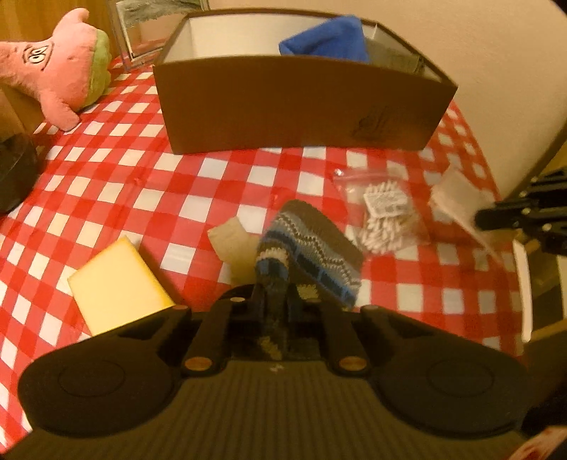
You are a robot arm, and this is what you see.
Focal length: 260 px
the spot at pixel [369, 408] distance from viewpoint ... 0.045 m
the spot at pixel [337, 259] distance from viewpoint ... 0.196 m
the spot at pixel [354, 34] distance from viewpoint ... 0.321 m
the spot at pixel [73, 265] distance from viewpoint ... 0.202 m
